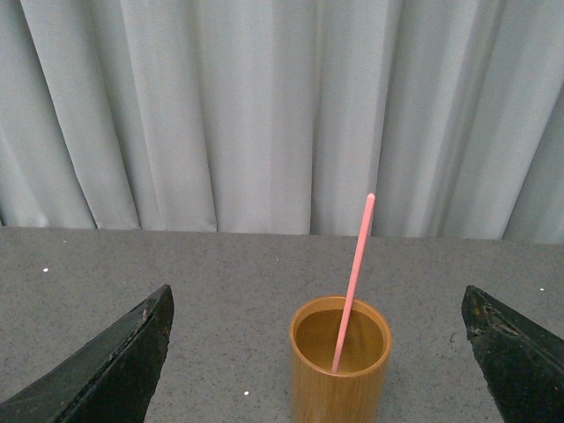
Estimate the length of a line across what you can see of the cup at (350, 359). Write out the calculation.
Real span ≈ 7.3 cm
Edge pixels: (292, 359), (387, 359)
Span in the image = 387 - 292 = 95 px
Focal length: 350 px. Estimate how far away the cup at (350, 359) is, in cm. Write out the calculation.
Distance = focal length × real span / span in the image = 350 × 7.3 / 95 = 26.9 cm
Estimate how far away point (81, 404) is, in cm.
6.2
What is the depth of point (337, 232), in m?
0.661
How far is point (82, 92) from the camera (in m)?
0.510
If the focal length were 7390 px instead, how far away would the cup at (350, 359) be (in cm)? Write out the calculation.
Distance = focal length × real span / span in the image = 7390 × 7.3 / 95 = 567.9 cm
